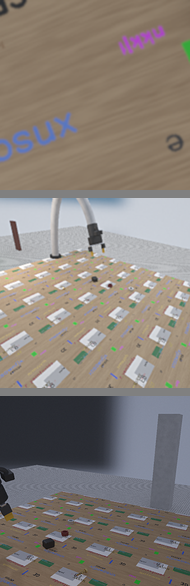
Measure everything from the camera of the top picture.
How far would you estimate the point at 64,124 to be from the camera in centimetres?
24.6

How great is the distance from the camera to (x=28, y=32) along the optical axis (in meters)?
0.256

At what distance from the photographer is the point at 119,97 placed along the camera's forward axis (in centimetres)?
24.8

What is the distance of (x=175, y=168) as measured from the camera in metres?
0.241

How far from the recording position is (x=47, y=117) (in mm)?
247
